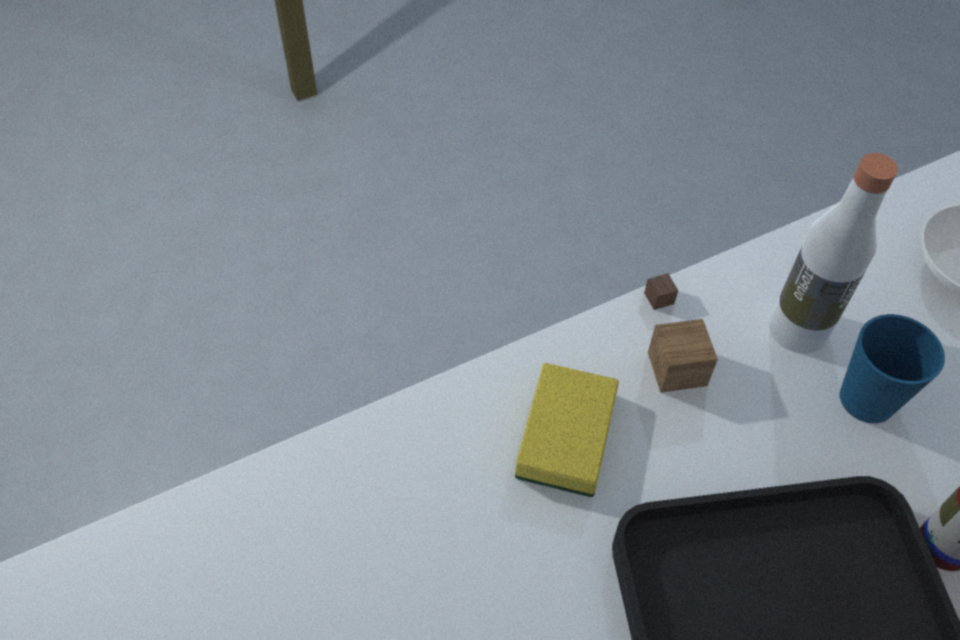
What's the grasp width for the cup? Answer in millimetres. No need to be exact.
I'd say 72 mm.
The cup — how long is it? Answer in millimetres. No need to be exact.
Probably 102 mm.
Give me the longest visible dimension of the sponge seen at [567, 430]. Answer in millimetres. No need to be exact.
Around 115 mm, longest side.
